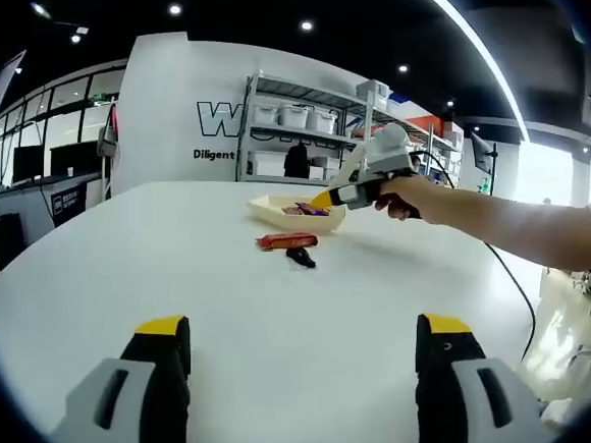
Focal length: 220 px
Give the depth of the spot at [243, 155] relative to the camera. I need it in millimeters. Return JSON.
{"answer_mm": 2068}
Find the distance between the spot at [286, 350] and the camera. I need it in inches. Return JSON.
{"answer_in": 5.1}
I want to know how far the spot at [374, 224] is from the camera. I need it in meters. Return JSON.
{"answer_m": 0.507}
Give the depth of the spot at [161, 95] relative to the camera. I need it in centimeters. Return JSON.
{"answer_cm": 187.5}
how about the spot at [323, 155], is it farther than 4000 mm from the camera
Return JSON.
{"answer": false}
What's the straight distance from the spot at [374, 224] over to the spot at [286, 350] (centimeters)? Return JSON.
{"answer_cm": 43.6}
